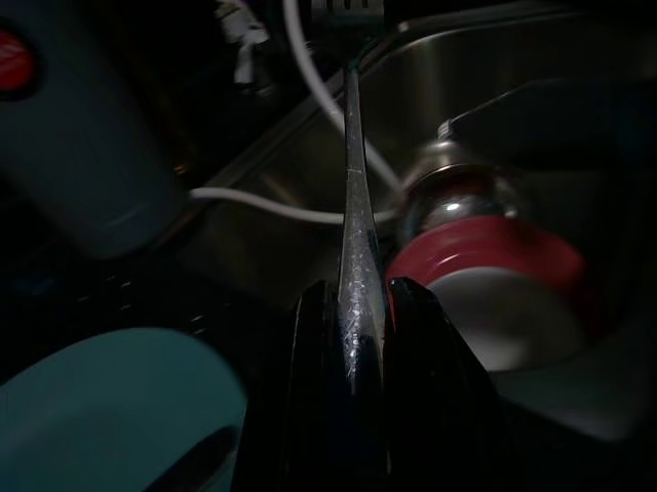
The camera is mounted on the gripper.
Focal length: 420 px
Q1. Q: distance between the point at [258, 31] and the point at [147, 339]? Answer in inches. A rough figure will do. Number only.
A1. 15

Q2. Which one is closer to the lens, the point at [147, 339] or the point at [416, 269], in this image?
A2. point at [147, 339]

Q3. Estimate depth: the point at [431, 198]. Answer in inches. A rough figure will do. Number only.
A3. 21

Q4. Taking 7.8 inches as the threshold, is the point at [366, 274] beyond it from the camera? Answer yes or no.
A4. no

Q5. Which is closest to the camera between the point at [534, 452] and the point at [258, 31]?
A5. point at [534, 452]

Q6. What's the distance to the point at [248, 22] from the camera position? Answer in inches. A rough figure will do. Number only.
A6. 19

